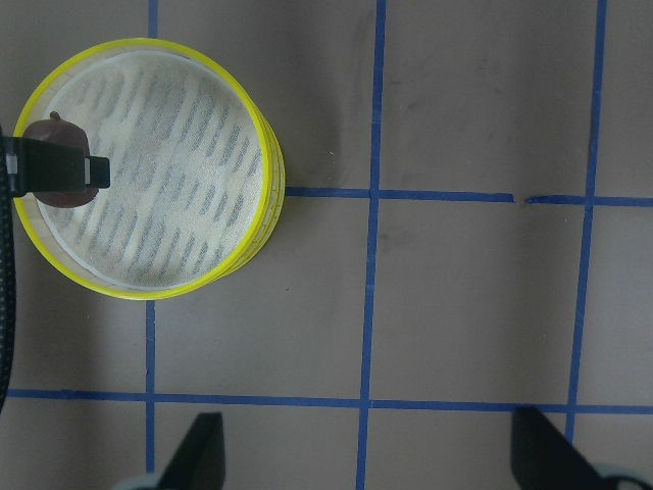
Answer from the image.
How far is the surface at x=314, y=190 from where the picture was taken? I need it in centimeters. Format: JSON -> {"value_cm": 51.6}
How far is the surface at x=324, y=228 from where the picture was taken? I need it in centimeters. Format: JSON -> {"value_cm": 52.0}
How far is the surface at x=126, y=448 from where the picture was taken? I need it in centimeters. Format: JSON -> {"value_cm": 54.3}
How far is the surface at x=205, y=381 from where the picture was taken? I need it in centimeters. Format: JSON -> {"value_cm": 53.6}
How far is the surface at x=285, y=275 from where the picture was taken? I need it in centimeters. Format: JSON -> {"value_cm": 52.5}
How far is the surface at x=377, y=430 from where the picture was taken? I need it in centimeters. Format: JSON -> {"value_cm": 54.2}
